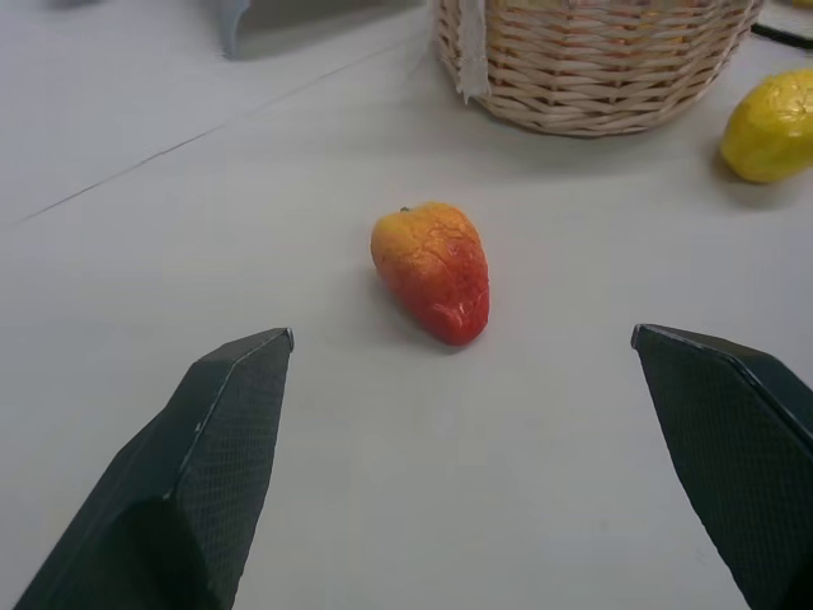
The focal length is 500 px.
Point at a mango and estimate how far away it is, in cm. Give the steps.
Location: (435, 271)
Opposite edges: (411, 208), (461, 346)
Span in pixels = √((461 − 411)² + (346 − 208)²) = 147 px
True span ≈ 7.1 cm
Depth = focal length × true span ÷ span in pixels = 500 × 7.1 ÷ 147 = 24.1 cm
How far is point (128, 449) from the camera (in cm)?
6.2
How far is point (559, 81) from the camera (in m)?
0.293
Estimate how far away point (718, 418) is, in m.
0.075
